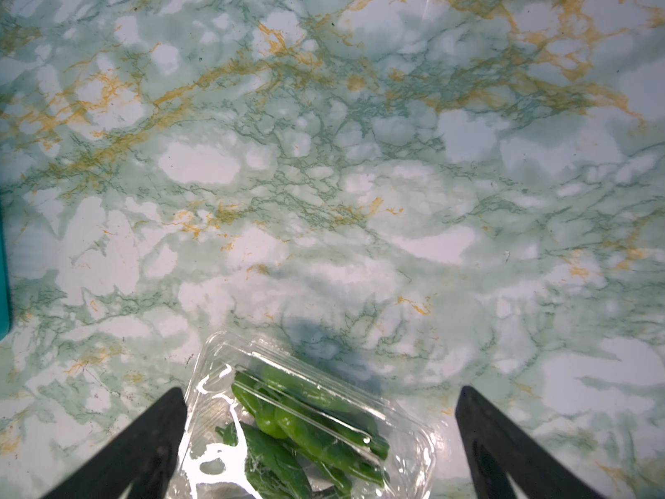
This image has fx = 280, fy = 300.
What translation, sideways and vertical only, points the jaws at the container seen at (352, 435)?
3.0 centimetres to the right / 13.3 centimetres down

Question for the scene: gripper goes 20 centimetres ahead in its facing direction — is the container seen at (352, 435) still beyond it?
No

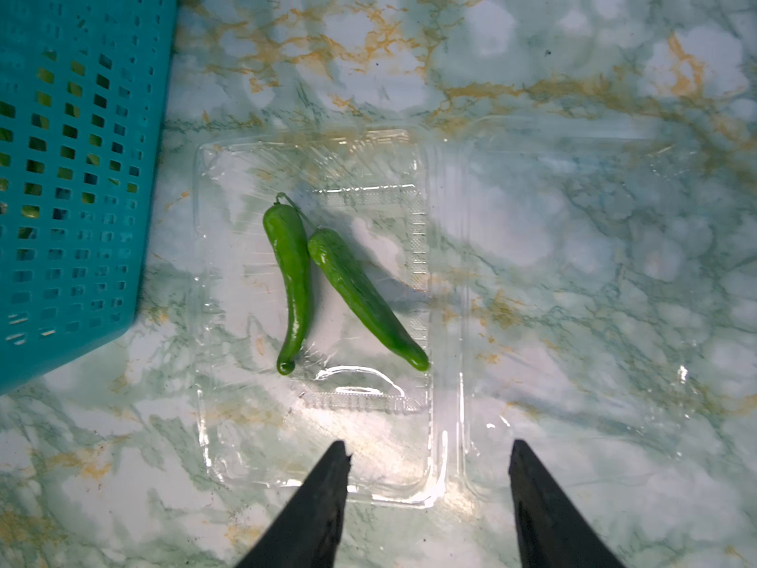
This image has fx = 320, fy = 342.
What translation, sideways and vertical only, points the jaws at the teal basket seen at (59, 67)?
18.8 centimetres to the left / 10.5 centimetres up

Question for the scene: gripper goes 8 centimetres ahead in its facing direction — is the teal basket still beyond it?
Yes

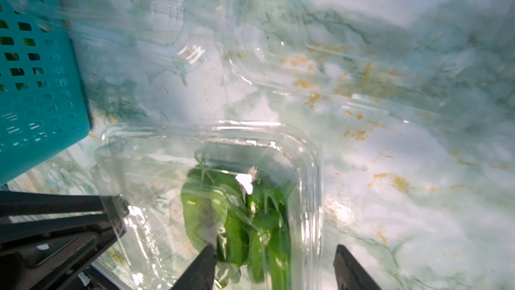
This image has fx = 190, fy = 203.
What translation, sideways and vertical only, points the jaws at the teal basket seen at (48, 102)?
19.9 centimetres to the left / 4.4 centimetres up

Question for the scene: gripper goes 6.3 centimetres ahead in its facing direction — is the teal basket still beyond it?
Yes

